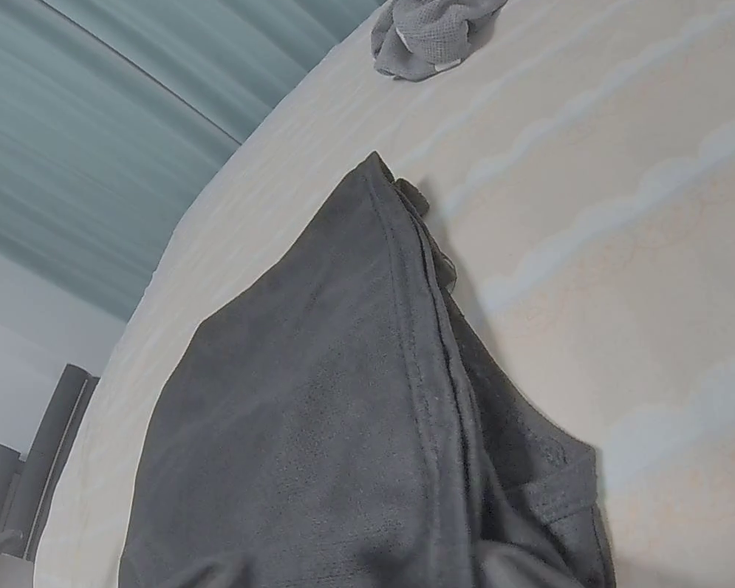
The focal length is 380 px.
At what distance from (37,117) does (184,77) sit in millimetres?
795

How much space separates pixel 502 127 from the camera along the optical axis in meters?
0.209

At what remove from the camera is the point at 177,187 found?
1720mm

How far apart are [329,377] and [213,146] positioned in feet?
5.650

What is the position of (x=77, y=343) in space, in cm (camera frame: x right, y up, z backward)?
(-186.7, -26.0, -207.1)

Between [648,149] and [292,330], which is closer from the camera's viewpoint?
[648,149]

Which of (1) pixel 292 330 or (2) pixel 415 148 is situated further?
(2) pixel 415 148

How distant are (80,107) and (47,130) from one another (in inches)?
9.54

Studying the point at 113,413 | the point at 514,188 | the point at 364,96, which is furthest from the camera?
the point at 113,413

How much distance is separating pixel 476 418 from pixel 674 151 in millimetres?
127

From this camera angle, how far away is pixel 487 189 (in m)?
0.188

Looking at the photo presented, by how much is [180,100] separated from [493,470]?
1794mm

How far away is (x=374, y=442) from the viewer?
5.07 inches

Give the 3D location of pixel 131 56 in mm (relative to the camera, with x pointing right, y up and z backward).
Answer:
(-922, 993, -1283)

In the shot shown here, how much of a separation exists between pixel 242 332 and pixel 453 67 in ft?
0.927

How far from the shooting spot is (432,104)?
11.56 inches

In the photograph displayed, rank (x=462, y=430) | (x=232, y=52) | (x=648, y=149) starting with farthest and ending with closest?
1. (x=232, y=52)
2. (x=648, y=149)
3. (x=462, y=430)

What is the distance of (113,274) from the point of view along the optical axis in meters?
2.091

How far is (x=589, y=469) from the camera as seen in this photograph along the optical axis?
87mm

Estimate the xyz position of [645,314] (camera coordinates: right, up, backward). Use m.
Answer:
(0.084, -0.003, -0.101)

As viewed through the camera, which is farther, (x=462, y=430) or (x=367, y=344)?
(x=367, y=344)

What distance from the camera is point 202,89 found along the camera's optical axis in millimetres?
1421

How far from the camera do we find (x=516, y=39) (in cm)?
26.6
